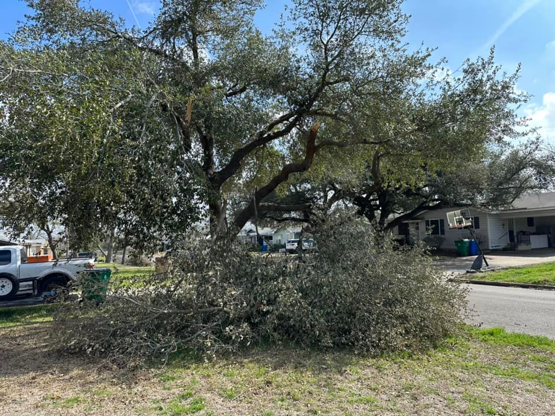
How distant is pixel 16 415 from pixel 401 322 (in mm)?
4774

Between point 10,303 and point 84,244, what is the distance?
5872 millimetres

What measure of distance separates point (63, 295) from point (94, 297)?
516mm

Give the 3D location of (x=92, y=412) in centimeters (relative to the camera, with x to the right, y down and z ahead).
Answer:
(-178, 197, 412)

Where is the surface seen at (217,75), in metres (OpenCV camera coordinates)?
(-1.48, -3.25, 10.50)

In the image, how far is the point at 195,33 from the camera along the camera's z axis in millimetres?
10383

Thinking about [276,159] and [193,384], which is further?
[276,159]

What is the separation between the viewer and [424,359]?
18.4ft

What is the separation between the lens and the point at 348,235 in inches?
282

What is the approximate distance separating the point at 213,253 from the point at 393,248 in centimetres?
329

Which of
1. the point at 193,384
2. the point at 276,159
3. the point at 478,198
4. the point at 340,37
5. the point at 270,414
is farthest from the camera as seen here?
the point at 478,198

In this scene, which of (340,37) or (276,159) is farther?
(276,159)

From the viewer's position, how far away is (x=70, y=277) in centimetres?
1252

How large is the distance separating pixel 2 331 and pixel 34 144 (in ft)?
15.8

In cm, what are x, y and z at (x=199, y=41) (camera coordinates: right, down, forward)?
(-200, -430, 1104)

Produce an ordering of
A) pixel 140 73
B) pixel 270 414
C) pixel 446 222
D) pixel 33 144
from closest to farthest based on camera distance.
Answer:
pixel 270 414
pixel 33 144
pixel 140 73
pixel 446 222

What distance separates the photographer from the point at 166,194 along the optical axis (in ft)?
22.5

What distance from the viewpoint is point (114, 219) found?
730cm

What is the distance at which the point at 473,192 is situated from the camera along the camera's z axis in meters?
23.0

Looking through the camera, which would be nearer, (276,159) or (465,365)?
(465,365)

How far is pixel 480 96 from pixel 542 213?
20.9m

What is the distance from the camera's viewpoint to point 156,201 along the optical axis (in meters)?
6.80

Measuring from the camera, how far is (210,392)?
15.0 feet
